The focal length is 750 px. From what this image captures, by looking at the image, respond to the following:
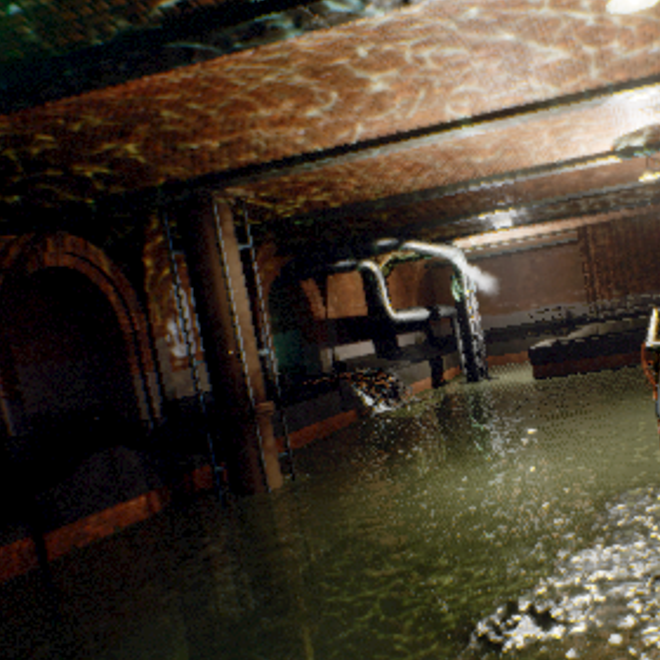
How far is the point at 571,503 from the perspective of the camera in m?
24.5

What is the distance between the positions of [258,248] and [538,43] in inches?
564

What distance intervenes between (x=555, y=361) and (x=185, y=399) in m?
14.5

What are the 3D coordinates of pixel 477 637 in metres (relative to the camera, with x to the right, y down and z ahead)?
(3.24, 6.73, 15.71)

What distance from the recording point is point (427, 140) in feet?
37.7

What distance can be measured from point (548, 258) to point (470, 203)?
20.6 m

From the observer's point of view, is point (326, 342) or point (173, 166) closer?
point (173, 166)

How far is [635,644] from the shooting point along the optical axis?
12.6m

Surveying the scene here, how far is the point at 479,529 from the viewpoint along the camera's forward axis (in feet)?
77.7

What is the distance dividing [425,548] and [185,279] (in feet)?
33.6

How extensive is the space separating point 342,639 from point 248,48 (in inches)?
525

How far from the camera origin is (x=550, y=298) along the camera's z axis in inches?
1554

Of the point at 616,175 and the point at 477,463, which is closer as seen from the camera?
the point at 616,175

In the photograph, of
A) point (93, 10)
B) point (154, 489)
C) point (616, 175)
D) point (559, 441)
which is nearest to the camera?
point (93, 10)

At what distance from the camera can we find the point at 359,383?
26739mm

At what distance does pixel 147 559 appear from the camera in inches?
584

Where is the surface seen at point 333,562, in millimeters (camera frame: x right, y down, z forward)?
(218, 6436, 20784)

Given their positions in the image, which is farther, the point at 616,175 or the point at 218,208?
the point at 616,175

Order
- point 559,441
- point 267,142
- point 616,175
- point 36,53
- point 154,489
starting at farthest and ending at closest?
point 559,441 → point 616,175 → point 154,489 → point 267,142 → point 36,53

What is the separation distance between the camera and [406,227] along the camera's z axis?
21923 millimetres

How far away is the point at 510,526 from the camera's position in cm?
2346

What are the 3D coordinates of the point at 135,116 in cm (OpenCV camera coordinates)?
(-232, -267, 1060)

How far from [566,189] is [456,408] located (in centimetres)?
1674
